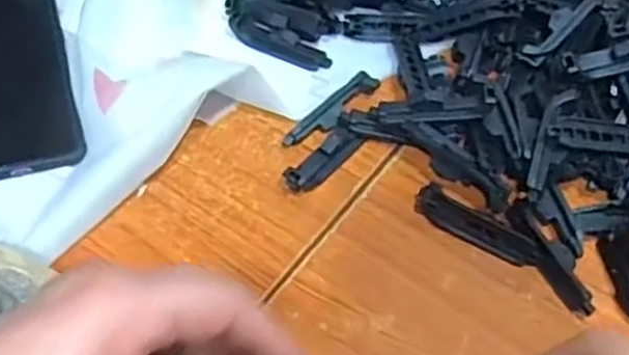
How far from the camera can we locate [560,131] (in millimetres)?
411

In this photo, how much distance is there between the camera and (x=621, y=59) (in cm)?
43.3

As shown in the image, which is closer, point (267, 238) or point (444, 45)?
point (267, 238)

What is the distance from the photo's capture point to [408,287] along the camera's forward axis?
0.408 metres

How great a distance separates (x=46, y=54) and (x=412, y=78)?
0.238 meters

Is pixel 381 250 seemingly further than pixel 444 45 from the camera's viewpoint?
No

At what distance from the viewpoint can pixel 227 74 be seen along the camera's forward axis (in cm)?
43.6

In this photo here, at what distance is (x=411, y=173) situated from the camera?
453 millimetres

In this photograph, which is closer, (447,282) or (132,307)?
(132,307)

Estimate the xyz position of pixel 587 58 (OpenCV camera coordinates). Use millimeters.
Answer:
(163, -71, 436)

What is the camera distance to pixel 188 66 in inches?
17.11

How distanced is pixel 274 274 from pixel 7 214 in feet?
0.509

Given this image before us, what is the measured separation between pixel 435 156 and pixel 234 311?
0.718 ft

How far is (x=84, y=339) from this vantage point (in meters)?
0.222

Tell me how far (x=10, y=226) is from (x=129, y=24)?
0.478 feet

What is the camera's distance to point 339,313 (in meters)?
0.396

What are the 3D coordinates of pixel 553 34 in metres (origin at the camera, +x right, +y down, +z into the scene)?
(0.155, -0.092, 0.473)

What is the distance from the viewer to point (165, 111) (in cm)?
42.4

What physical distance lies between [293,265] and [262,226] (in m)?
0.031

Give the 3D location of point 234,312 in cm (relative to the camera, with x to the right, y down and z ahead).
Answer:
(-2.8, 4.7, 25.5)

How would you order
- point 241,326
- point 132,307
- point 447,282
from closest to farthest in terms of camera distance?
point 132,307 → point 241,326 → point 447,282

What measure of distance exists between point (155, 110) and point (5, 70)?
11.8cm

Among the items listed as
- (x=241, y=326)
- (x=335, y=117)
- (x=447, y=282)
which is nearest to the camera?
(x=241, y=326)
